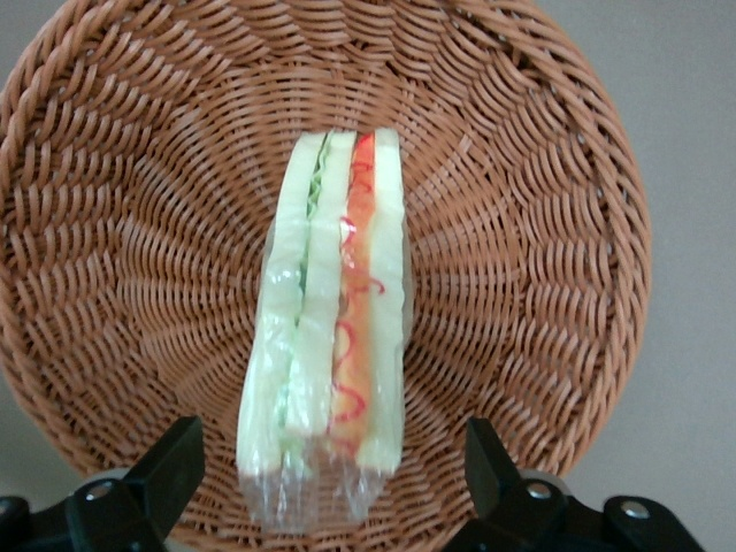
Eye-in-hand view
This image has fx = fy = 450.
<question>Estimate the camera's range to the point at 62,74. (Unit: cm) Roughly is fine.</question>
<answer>18 cm.</answer>
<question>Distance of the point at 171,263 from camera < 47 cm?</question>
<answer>Yes.</answer>
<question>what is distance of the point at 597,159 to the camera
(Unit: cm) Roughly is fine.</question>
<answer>18 cm.</answer>
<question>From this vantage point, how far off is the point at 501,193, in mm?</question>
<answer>221 mm.</answer>
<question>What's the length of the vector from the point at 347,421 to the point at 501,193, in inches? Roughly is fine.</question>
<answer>6 in.</answer>
